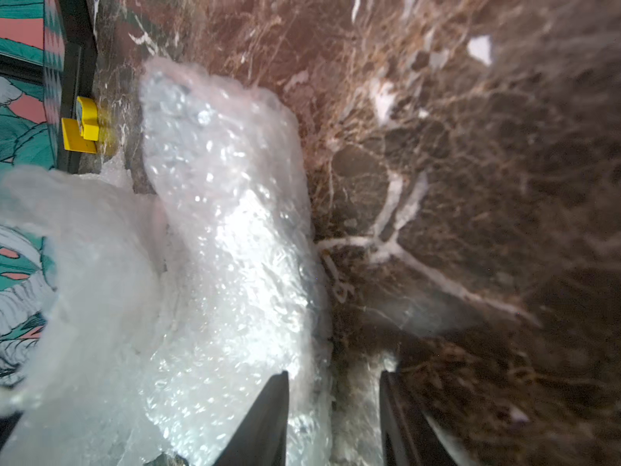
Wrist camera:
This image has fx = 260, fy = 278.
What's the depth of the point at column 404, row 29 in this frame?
I'd estimate 8.4 cm.

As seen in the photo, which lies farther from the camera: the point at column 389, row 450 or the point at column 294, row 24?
the point at column 294, row 24

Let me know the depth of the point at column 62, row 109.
It's 40.4 cm away.

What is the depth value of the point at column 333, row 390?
I'd estimate 11.7 cm.

